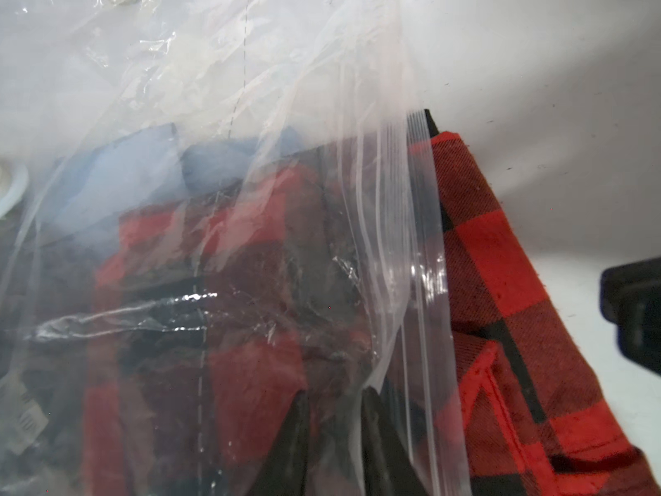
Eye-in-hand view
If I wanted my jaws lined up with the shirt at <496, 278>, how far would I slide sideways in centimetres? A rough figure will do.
7 cm right
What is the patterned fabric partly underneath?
The patterned fabric is partly under a clear plastic zip bag.
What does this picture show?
A clear plastic zip bag and a red and black checked cloth lie on a white surface, with dark gripper fingers at the bottom edge.
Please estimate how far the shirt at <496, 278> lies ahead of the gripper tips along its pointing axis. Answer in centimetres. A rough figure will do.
about 4 cm
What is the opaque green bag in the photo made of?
It's clear, not green; it looks like plastic.
